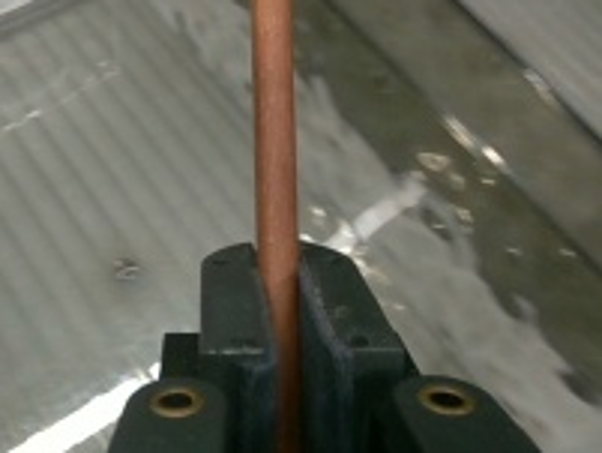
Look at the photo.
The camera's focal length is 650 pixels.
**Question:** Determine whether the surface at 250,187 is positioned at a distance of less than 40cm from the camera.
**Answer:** yes

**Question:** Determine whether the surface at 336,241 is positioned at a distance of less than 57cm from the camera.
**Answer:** yes

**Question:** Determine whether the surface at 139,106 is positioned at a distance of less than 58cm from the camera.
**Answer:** yes

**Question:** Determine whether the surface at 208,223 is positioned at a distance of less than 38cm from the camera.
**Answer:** yes

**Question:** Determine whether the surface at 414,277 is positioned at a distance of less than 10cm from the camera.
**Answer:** no

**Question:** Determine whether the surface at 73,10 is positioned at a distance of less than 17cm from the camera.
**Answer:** no

